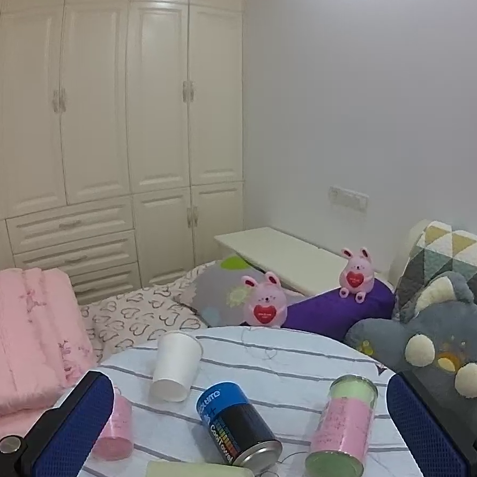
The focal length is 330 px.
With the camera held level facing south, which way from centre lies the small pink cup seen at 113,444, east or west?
East

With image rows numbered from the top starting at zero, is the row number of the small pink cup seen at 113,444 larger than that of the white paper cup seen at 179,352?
Yes

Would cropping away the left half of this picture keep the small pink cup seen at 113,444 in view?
No

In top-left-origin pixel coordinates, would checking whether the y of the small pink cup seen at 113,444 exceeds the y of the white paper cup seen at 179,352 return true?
Yes

